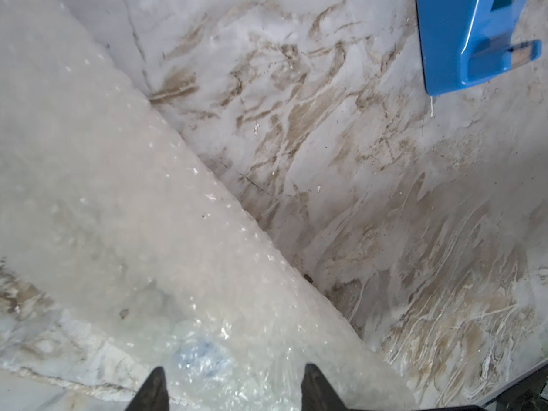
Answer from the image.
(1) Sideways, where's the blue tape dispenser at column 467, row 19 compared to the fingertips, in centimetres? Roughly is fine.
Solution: It's 14 cm to the right.
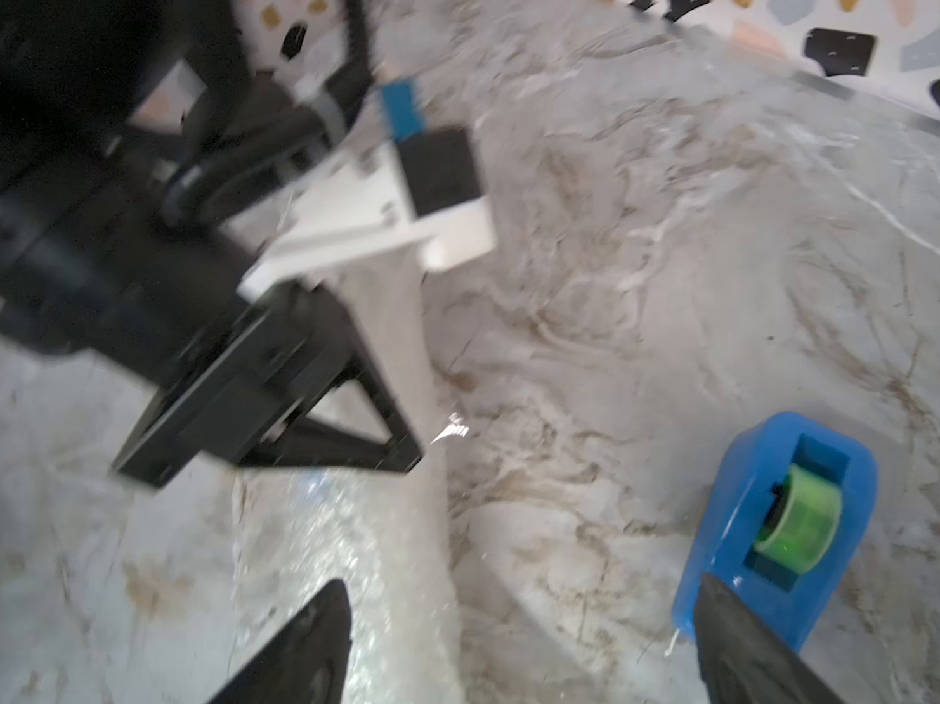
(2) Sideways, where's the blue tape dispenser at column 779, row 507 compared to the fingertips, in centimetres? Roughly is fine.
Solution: It's 12 cm to the right.
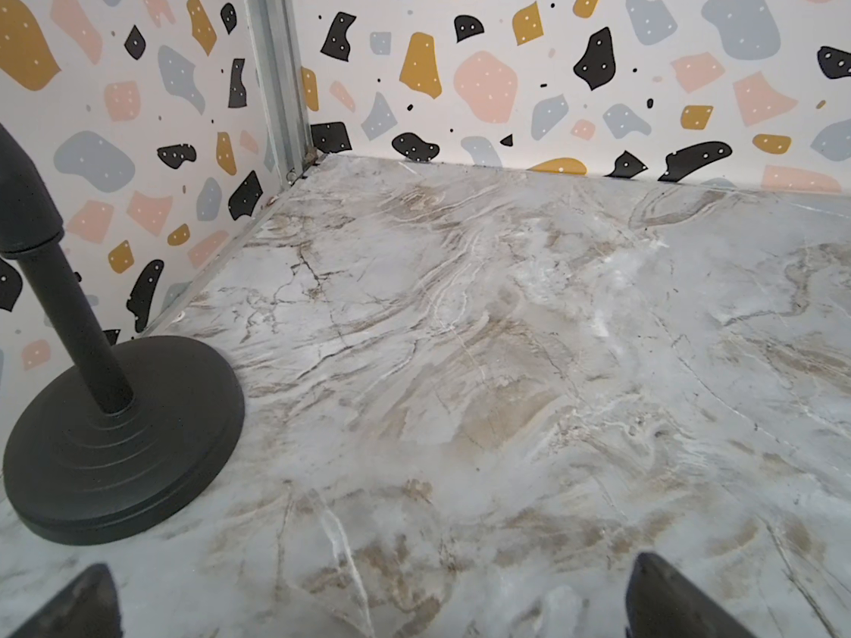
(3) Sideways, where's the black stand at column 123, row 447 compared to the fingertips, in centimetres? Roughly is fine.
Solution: It's 11 cm to the left.
